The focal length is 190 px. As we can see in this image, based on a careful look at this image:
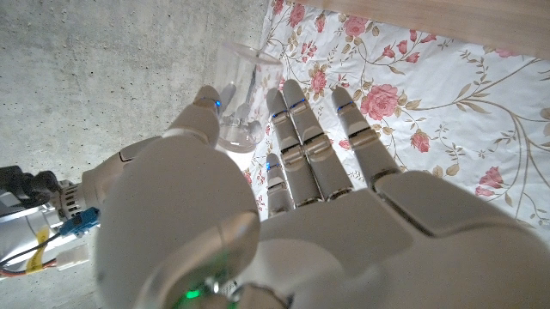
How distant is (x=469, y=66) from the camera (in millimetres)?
350

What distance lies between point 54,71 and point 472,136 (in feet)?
3.157

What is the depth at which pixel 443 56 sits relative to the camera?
1.223ft

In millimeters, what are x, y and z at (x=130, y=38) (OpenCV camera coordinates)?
(-406, -322, 551)

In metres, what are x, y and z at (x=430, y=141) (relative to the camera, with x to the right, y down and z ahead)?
(0.343, -0.036, 0.412)

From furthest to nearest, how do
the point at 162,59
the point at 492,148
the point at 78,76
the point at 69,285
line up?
the point at 69,285 > the point at 162,59 > the point at 78,76 > the point at 492,148

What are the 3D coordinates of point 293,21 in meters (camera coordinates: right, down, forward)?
(0.072, -0.406, 0.613)

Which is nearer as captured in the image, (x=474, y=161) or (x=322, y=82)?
(x=474, y=161)

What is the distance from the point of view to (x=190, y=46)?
662 mm

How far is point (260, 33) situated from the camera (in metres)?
0.748

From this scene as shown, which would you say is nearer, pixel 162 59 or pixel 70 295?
pixel 162 59

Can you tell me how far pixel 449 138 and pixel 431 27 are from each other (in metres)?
0.198

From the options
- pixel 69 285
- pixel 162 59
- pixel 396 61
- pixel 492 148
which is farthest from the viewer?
pixel 69 285

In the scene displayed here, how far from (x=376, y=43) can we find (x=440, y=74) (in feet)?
0.488

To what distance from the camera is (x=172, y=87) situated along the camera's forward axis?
2.284 feet

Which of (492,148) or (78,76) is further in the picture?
(78,76)

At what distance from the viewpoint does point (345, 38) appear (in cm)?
50.7

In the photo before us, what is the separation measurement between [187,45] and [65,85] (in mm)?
350

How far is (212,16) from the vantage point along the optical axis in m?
0.653

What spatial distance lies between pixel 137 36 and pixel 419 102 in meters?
0.759

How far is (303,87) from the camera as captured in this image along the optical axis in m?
0.630

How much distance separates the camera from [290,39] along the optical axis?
2.074ft

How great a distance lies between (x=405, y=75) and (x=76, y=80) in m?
0.839
